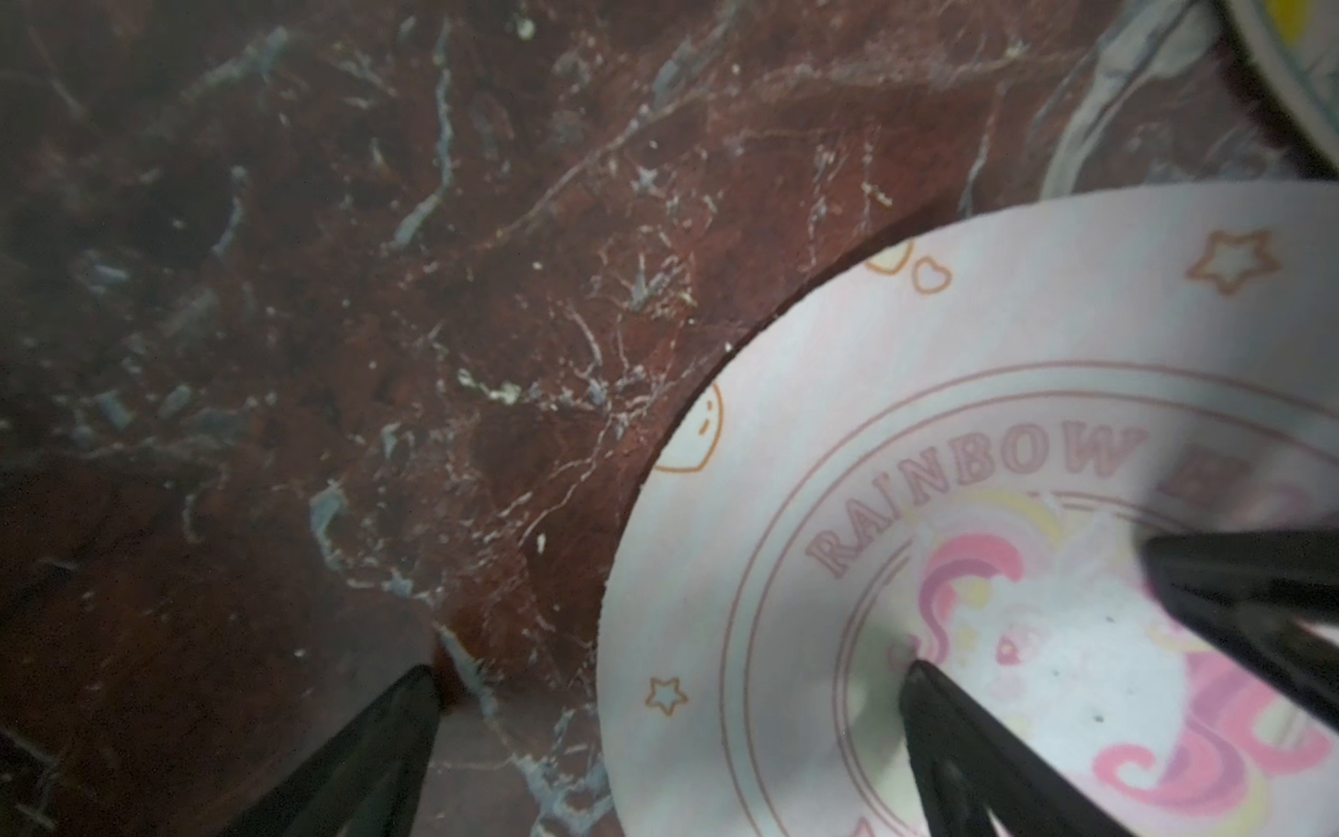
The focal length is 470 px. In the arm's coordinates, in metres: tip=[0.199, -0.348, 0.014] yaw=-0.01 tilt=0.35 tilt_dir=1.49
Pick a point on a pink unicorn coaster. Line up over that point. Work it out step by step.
Pink unicorn coaster: at (798, 349)
Where the gripper would land: (668, 679)
Gap right in the image ≈ 0.024 m
Gap up in the image ≈ 0.062 m
Image right, in the arm's axes = (cos(yaw), sin(yaw)) = (cos(-0.01), sin(-0.01)) = (1.000, -0.010)
Image up, in the arm's axes = (-sin(yaw), cos(yaw)) = (0.010, 1.000)
Move = gap right × image right + gap up × image up = 0.024 × (1.000, -0.010) + 0.062 × (0.010, 1.000) = (0.025, 0.062) m
Goal = tip + move = (0.199, -0.348) + (0.025, 0.062) = (0.224, -0.286) m
Length of the move = √(0.025² + 0.062²) = 0.067 m
Lined up to begin with (within 0.02 m)? 0.067 ≥ 0.02, so no
